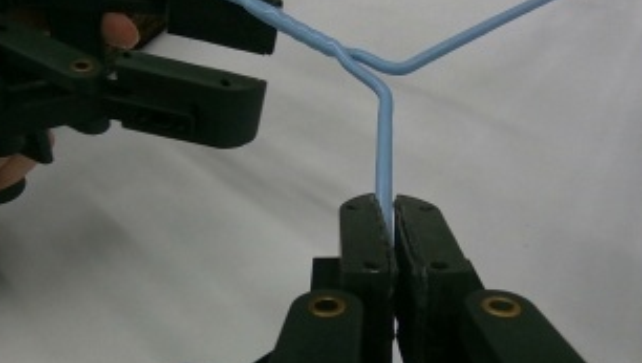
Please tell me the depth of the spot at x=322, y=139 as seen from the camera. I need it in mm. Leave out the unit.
237
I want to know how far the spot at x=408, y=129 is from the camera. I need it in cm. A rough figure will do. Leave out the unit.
23
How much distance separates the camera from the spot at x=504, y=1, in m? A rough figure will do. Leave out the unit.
0.26
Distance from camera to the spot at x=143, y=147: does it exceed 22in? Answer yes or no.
No
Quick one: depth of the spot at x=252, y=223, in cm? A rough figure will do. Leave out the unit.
22
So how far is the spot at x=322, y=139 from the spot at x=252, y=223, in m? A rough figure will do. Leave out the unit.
0.06
